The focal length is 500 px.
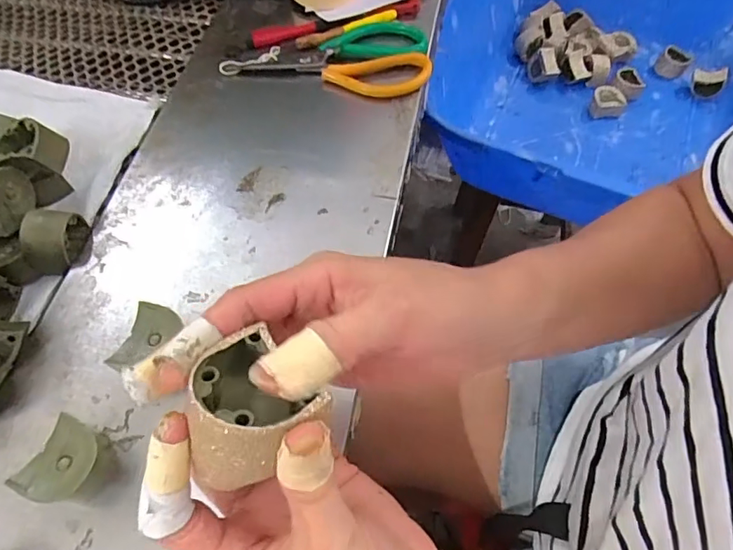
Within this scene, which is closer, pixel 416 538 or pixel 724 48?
pixel 416 538

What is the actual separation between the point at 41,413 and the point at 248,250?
0.571 feet

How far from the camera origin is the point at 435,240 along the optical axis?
4.027 ft

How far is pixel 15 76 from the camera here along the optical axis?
503 millimetres

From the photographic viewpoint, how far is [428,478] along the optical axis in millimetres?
440

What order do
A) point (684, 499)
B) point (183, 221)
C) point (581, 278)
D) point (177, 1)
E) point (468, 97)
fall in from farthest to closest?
1. point (468, 97)
2. point (177, 1)
3. point (183, 221)
4. point (581, 278)
5. point (684, 499)

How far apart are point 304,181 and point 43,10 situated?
17.05 inches

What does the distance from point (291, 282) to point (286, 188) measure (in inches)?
8.79

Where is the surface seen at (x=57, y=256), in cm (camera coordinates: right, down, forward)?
(-23.7, -1.4, 38.3)

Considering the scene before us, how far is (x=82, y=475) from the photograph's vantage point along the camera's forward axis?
0.917ft

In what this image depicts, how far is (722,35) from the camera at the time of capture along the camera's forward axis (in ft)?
2.76

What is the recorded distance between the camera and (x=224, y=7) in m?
0.54

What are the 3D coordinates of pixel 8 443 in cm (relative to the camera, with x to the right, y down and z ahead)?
(-22.7, 10.6, 31.7)

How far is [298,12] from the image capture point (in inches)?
21.25

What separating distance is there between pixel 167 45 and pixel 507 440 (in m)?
0.52

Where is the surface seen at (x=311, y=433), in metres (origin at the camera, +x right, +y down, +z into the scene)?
(-0.018, 0.052, 0.164)

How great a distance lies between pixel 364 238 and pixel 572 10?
74.8cm

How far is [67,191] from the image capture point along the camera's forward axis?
43.7cm

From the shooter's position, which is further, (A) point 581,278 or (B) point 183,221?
(B) point 183,221

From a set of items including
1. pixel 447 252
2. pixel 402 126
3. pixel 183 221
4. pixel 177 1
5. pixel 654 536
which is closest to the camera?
pixel 654 536

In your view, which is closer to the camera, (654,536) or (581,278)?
(654,536)

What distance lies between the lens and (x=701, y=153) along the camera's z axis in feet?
2.55

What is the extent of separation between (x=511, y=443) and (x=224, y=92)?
41.3 cm
